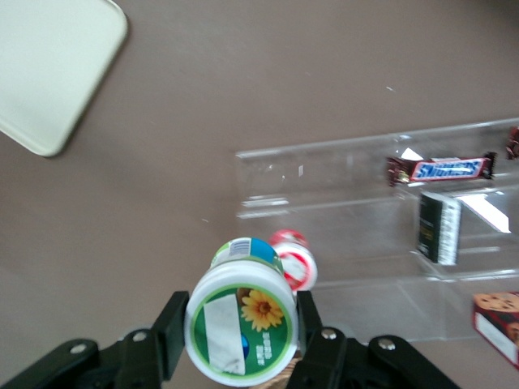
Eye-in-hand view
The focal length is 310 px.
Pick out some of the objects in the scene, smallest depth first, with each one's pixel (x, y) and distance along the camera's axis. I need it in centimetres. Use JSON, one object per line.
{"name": "red cookie box", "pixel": [495, 316], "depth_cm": 30.6}
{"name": "red and white bottle", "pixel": [299, 266], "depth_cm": 32.8}
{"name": "clear plastic tray", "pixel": [361, 231], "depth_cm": 40.7}
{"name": "Snickers chocolate bar", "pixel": [400, 170], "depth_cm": 43.6}
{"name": "white plastic tray", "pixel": [54, 54], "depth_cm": 48.3}

